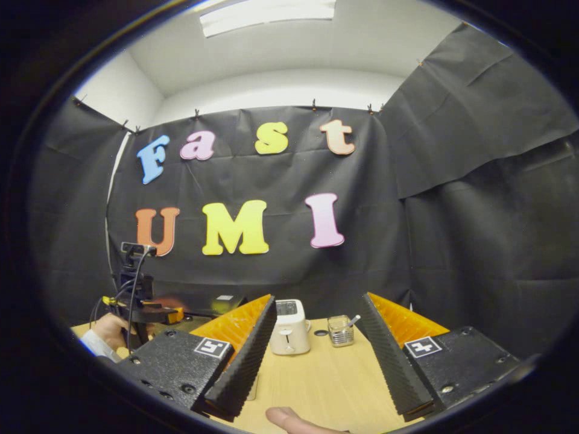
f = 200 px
(1) How far back from the lens is the surface at <415, 174>? Use a full sentence.
Solution: Judging by eye, the surface at <415, 174> is 79.3 centimeters from the camera.
(2) how far is it the surface at <351, 135> to the surface at <342, 84>
Use a full sentence.
Solution: The Euclidean distance from the surface at <351, 135> to the surface at <342, 84> measures 70.0 centimeters.
(3) Tell me how far it is between the surface at <265, 94> and the surface at <336, 240>. Use a full sentence.
Solution: From the surface at <265, 94> to the surface at <336, 240> it is 132.5 centimeters.
(4) Need the farther of the surface at <382, 157> and the surface at <231, 108> from the camera. Use a full sentence.
Solution: Between the surface at <382, 157> and the surface at <231, 108>, the one lying at greater depth is the surface at <231, 108>.
(5) depth check: the surface at <342, 84> beyond the surface at <336, 240>? (Y/N)
Solution: Y.
(6) What distance separates the surface at <265, 94> from the camera? Use a full sentence.
Solution: The camera depth at the surface at <265, 94> is 121.4 centimeters.
